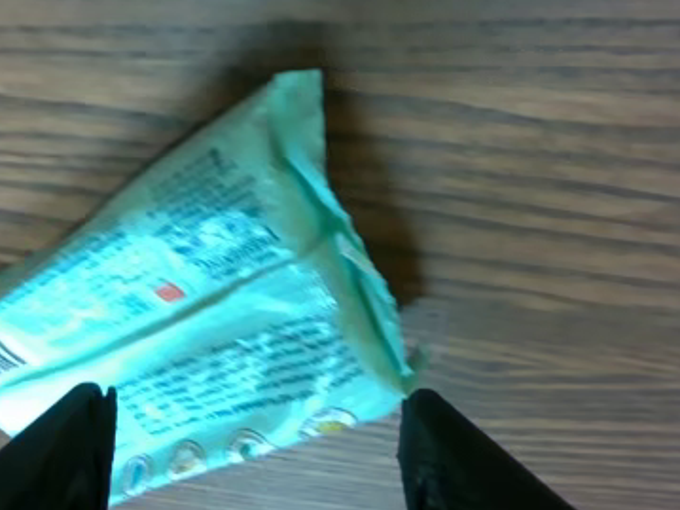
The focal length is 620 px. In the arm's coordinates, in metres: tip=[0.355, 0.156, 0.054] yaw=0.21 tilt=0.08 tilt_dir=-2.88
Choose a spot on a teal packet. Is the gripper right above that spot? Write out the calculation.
Teal packet: at (211, 306)
Going straight down, the gripper lands at: (274, 301)
Offset right in the picture ≈ -0.014 m
Offset up in the picture ≈ -0.003 m
Picture right, in the arm's axes = (cos(yaw), sin(yaw)) = (cos(0.21), sin(0.21)) = (0.978, 0.208)
Picture up, in the arm's axes = (-sin(yaw), cos(yaw)) = (-0.208, 0.978)
Move = offset right × picture right + offset up × picture up = -0.014 × (0.978, 0.208) + (-0.003) × (-0.208, 0.978) = (-0.013, -0.006) m
New position = tip + move = (0.355, 0.156) + (-0.013, -0.006) = (0.342, 0.150) m
Length of the move = √((-0.013)² + (-0.006)²) = 0.014 m
Lined up (within 0.02 m)? 0.014 < 0.02, so yes
